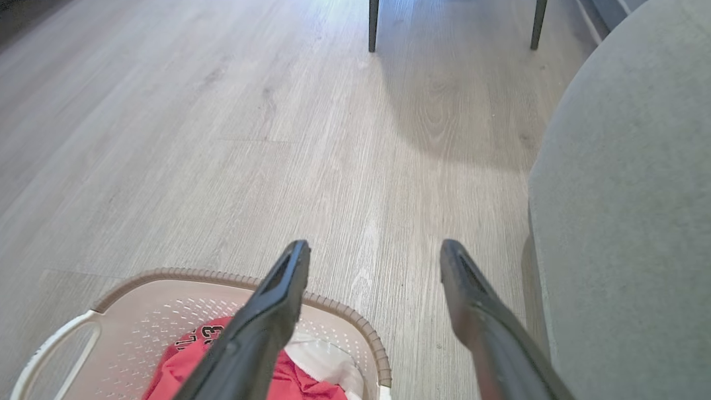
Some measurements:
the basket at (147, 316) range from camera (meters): 0.35
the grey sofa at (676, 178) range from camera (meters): 0.17
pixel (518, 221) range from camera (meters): 0.49
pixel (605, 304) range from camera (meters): 0.21
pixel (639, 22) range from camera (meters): 0.24
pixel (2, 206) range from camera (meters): 0.66
